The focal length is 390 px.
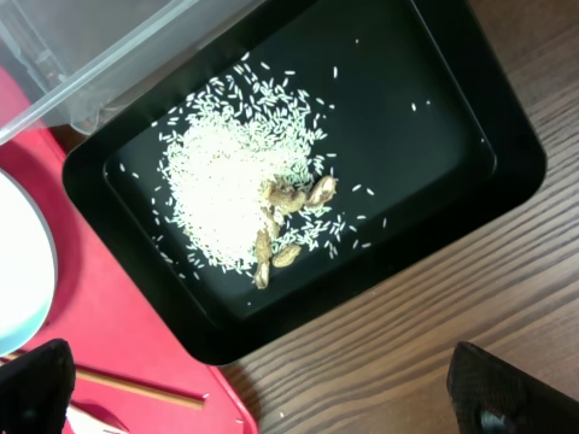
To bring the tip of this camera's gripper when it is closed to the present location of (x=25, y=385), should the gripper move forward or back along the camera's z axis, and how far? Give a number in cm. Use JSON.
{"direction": "back", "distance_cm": 2.2}

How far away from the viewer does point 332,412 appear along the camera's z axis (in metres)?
0.34

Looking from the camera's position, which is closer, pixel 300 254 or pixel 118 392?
pixel 300 254

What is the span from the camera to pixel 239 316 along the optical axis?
0.32m

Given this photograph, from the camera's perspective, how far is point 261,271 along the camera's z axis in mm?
305

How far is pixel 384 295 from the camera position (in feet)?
1.03

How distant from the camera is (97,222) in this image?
266 millimetres

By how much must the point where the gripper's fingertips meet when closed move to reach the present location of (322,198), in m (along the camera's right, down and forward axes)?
(0.031, -0.048, 0.195)

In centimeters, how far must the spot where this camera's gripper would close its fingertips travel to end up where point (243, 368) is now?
25.8

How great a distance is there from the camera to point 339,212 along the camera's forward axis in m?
0.29

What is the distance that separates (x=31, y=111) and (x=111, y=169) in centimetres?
11.3

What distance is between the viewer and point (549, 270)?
308 mm

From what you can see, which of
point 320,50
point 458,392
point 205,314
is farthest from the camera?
point 205,314

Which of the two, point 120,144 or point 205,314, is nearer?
point 120,144

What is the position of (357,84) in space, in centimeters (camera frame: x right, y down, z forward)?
(4.6, -9.0, 27.1)

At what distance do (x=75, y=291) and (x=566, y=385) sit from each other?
0.41m

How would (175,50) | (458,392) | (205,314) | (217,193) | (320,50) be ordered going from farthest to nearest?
(205,314) > (217,193) > (320,50) > (175,50) > (458,392)

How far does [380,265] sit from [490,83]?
0.445 feet

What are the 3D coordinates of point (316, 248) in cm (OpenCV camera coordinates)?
(2.0, 2.4, 30.2)

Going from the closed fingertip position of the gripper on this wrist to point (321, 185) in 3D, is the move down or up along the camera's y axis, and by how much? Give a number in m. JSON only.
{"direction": "up", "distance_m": 0.058}

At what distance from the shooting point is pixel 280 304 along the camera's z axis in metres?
0.31

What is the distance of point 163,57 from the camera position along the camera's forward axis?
241 mm

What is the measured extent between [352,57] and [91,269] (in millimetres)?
258

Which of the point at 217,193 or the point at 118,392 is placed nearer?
the point at 217,193

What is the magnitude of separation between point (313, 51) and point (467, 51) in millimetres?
95

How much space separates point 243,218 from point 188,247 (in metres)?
0.05

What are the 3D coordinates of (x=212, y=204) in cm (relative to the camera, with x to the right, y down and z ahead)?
(-5.8, -0.9, 29.2)
